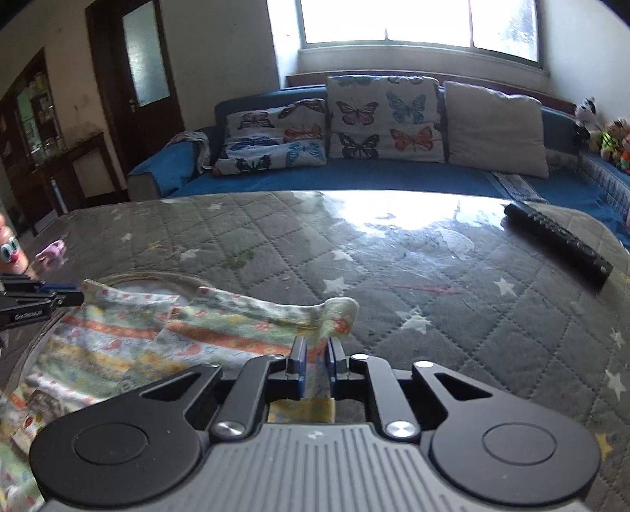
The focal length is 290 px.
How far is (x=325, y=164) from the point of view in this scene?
137.9 cm

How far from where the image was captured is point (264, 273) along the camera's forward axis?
272 millimetres

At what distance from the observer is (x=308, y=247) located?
296 millimetres

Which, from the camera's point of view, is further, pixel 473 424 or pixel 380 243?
pixel 380 243

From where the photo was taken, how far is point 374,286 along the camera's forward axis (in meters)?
0.24

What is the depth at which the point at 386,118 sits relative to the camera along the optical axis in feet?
4.29

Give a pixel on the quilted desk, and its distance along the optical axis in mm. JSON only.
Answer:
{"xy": [433, 276], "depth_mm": 245}

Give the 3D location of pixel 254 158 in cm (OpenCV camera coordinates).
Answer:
(-29.9, -58.1, 138.1)

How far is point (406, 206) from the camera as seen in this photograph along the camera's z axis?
0.34 meters

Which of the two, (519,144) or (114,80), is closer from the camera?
(519,144)

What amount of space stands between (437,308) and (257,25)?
1923 millimetres

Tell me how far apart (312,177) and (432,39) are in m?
1.75

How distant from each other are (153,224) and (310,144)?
1.22 metres

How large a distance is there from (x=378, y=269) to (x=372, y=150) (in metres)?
1.30

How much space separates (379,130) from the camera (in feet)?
4.39

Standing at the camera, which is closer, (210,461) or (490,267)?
(210,461)

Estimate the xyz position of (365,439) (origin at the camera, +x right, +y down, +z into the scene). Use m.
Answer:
(0.010, 0.033, 0.051)

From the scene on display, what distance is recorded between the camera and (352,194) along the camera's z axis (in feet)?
1.25
